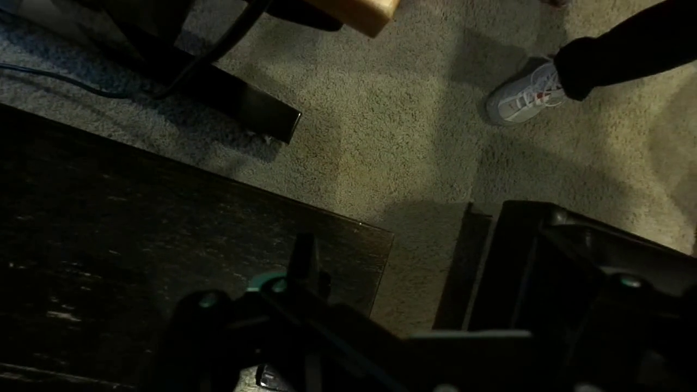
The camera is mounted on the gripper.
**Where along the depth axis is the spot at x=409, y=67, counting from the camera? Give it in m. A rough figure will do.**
Roughly 0.97 meters.

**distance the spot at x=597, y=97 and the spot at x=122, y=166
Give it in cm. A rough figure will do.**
Looks like 117 centimeters.

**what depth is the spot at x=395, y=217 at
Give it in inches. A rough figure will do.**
The camera is 38 inches from the spot at x=395, y=217.

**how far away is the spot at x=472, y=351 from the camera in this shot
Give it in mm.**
I'd estimate 91 millimeters.

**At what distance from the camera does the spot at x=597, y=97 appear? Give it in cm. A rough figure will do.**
Depth: 111 centimeters.

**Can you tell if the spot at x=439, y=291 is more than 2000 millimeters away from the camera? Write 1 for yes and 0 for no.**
0

